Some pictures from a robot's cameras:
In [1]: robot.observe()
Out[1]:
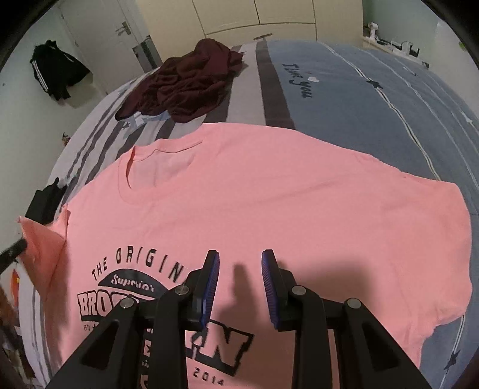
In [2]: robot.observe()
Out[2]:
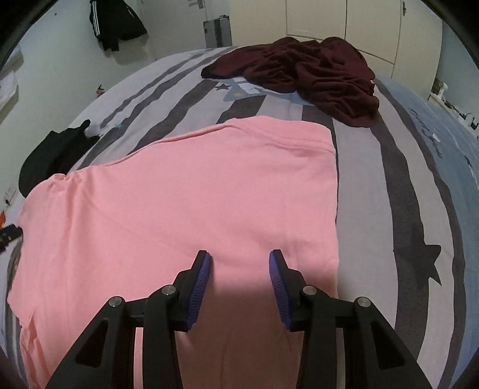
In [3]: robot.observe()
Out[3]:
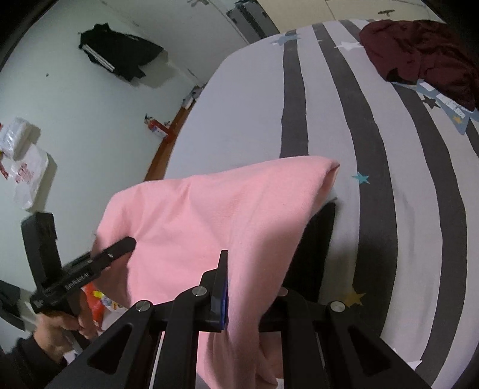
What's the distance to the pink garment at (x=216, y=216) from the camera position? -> 14.9 cm
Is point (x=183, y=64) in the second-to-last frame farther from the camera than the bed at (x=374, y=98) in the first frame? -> yes
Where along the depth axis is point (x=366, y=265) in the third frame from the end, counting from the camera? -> 13.2 cm
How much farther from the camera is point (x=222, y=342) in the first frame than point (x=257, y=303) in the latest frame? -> 5.7 cm
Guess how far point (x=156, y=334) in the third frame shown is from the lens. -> 5.9 cm
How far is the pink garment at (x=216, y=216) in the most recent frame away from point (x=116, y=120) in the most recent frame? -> 167.7 cm
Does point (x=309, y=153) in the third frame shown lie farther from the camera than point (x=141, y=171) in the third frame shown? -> no
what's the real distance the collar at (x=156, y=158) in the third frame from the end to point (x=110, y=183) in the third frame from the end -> 10.2 cm
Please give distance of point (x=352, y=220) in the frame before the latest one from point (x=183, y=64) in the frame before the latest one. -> 60.8 cm
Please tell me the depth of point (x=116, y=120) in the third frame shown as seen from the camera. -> 121.2 cm
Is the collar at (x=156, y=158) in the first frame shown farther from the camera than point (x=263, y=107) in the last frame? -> no
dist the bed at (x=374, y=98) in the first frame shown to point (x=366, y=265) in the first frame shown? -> 32.1 cm
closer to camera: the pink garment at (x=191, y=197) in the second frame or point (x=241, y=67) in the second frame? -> the pink garment at (x=191, y=197) in the second frame
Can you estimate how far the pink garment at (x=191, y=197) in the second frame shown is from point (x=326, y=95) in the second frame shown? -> 21.2 cm
